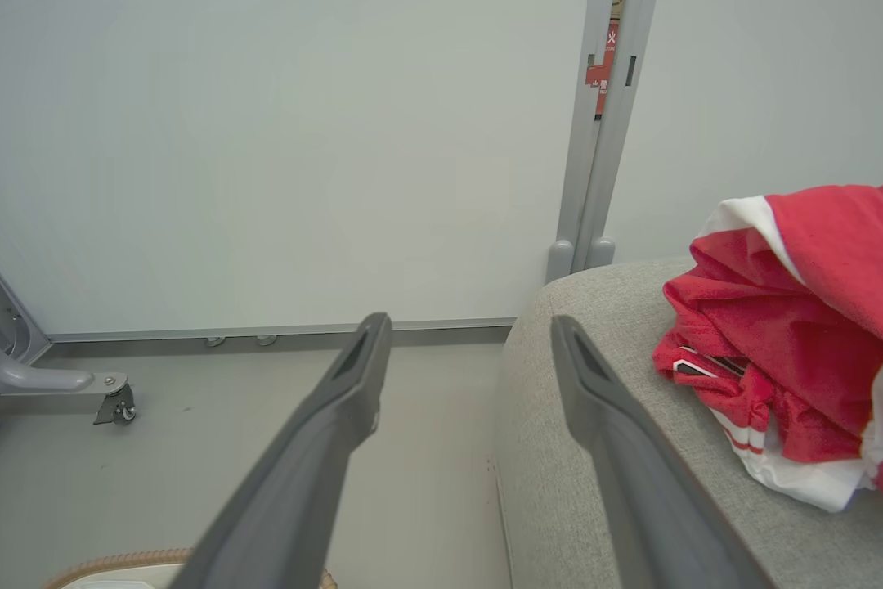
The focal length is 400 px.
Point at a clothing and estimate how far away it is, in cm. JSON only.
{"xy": [821, 342], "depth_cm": 18.2}
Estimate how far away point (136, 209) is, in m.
0.58
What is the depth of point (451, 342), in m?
0.79
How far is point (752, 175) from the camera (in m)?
0.59
